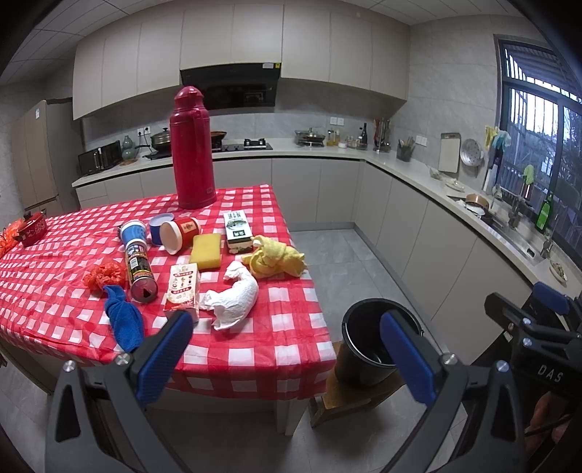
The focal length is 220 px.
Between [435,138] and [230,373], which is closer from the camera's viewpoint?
[230,373]

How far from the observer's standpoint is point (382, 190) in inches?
66.12

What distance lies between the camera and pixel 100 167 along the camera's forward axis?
62.38 inches

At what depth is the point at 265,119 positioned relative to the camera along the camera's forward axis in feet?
6.72

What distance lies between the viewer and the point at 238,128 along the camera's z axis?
205.6cm

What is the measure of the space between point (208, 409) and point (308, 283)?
0.91m

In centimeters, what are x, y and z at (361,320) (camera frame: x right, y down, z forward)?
(24.7, 23.1, 65.1)

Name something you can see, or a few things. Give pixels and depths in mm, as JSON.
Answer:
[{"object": "red-checked tablecloth", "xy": [255, 349], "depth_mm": 281}, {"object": "crumpled white paper towel", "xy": [233, 297], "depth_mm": 304}]

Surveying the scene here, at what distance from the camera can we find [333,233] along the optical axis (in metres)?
2.25

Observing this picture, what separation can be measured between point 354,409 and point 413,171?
177.8 cm

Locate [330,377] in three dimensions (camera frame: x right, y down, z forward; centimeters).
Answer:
(15.6, 43.4, 64.5)

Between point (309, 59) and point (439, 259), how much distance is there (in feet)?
6.33

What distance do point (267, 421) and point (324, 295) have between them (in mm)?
943

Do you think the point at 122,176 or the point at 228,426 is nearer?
the point at 228,426

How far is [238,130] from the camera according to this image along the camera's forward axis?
6.778ft

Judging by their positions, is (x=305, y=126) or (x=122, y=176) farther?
(x=305, y=126)

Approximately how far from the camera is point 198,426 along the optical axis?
0.75m

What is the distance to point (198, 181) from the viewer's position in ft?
2.02
